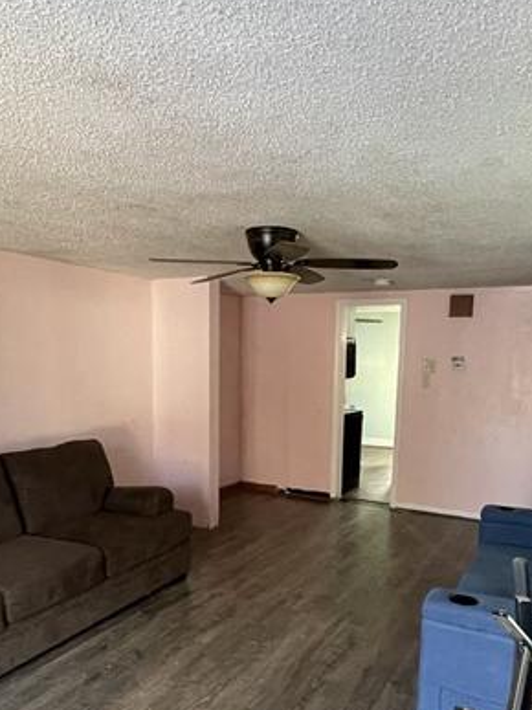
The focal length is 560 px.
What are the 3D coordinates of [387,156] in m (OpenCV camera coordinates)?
(0.40, -0.62, 1.95)

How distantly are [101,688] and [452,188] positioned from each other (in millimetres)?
2649

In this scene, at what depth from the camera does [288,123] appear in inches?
67.2

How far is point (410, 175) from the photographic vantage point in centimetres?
213

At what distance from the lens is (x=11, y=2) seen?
119cm

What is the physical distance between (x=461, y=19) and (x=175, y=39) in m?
0.57

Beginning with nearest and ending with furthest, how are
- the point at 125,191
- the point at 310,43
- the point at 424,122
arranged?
the point at 310,43
the point at 424,122
the point at 125,191

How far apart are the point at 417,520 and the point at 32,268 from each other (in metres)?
3.93

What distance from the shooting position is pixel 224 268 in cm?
429

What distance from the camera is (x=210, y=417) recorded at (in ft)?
15.8

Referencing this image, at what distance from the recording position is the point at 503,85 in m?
1.45

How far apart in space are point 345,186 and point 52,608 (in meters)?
2.40

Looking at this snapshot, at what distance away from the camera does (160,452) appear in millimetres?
5073

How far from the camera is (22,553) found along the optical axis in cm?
291

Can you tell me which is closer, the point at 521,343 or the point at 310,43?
the point at 310,43

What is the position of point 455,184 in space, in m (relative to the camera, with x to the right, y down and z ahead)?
(0.72, -0.61, 2.23)

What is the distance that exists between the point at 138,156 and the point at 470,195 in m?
1.29

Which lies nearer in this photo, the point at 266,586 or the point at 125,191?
the point at 125,191

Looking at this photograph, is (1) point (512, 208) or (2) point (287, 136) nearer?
(2) point (287, 136)

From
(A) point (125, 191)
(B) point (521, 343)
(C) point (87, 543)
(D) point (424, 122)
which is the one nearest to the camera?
(D) point (424, 122)

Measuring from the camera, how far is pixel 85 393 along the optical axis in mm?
4443

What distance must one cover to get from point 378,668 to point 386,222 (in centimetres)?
221

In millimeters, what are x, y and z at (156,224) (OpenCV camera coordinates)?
(-533, -604, 2939)
